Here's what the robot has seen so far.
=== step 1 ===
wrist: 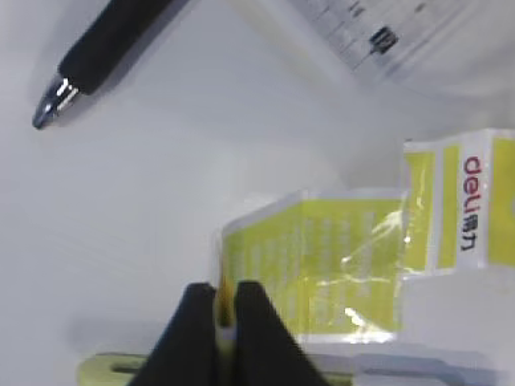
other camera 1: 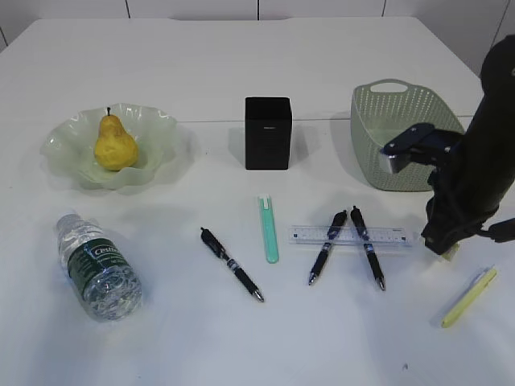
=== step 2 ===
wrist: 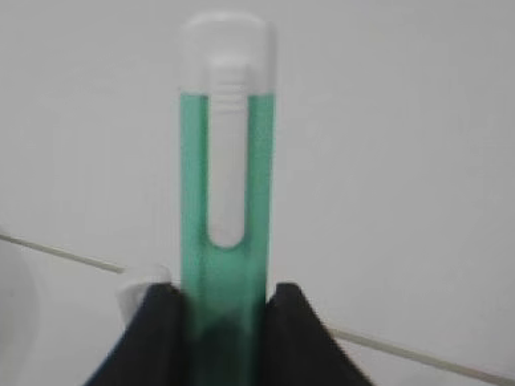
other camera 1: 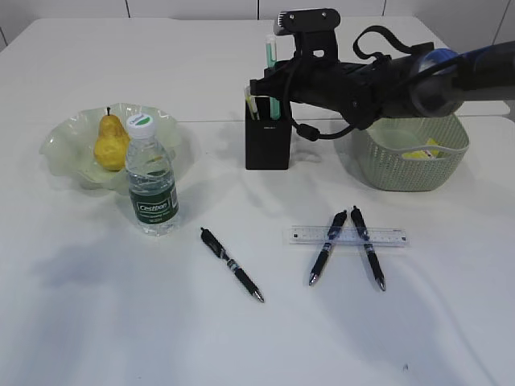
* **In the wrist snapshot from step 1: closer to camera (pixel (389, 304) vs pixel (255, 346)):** Pixel (255, 346)
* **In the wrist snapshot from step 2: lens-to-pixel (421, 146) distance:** 15.9 inches
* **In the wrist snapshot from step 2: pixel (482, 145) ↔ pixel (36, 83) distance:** 12.5 inches
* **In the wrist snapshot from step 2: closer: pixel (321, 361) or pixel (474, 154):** Pixel (321, 361)
